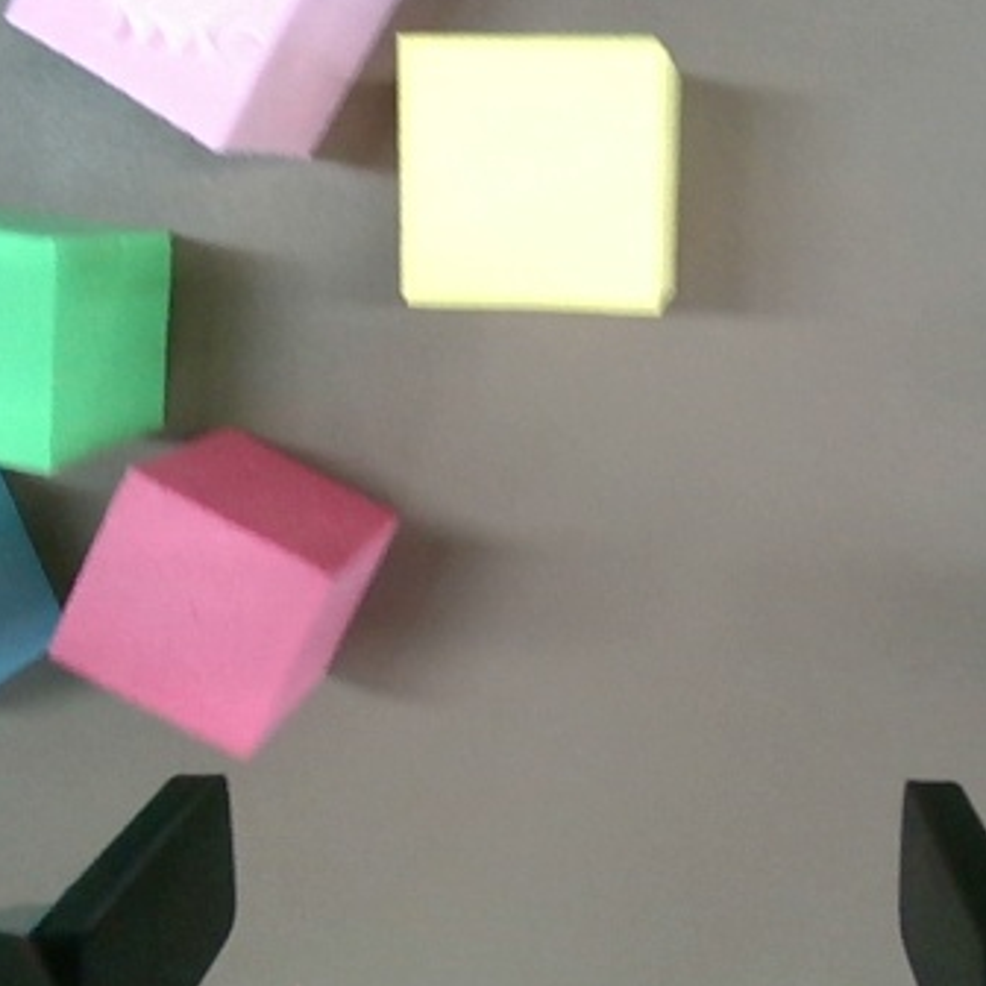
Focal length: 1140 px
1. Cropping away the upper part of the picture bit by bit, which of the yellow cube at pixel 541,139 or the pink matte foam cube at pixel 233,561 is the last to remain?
the pink matte foam cube
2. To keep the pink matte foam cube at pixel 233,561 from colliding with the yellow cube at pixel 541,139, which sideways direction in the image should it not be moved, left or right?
right
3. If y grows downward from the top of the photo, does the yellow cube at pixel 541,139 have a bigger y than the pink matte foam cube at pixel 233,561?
no
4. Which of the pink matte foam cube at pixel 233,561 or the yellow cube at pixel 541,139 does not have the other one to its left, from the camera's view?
the pink matte foam cube
